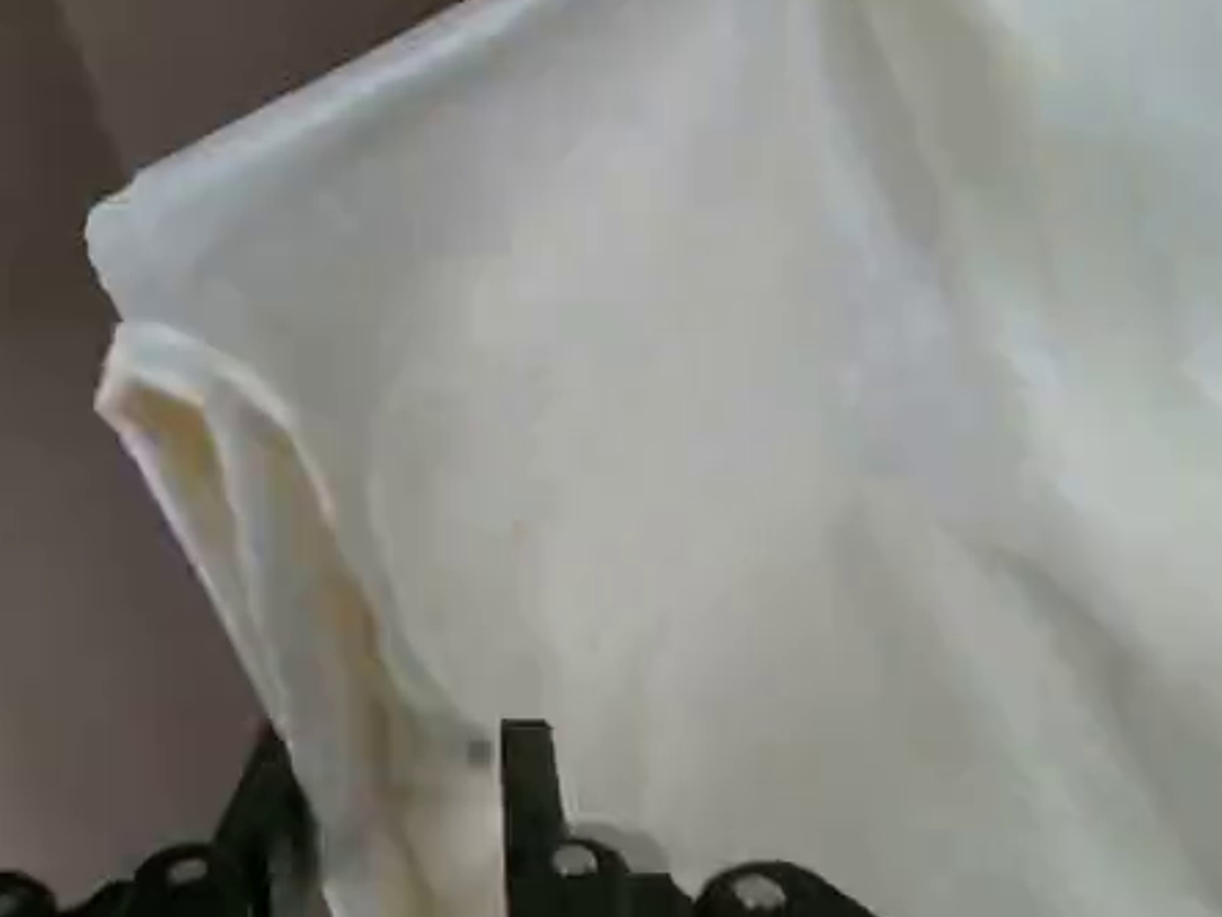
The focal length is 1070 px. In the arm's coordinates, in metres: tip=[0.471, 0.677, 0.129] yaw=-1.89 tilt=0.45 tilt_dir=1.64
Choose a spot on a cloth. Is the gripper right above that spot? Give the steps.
Cloth: at (772, 359)
Spot straight below the gripper: (622, 507)
Offset right in the picture ≈ 0.031 m
Offset up in the picture ≈ 0.037 m
Picture right, in the arm's axes = (cos(yaw), sin(yaw)) = (cos(-1.89), sin(-1.89)) = (-0.314, -0.949)
Picture up, in the arm's axes = (-sin(yaw), cos(yaw)) = (0.949, -0.314)
Move = offset right × picture right + offset up × picture up = 0.031 × (-0.314, -0.949) + 0.037 × (0.949, -0.314) = (0.025, -0.041) m
New position = tip + move = (0.471, 0.677) + (0.025, -0.041) = (0.496, 0.636) m
Length of the move = √(0.025² + (-0.041)²) = 0.048 m
Lined up (within 0.02 m)? 0.048 ≥ 0.02, so no
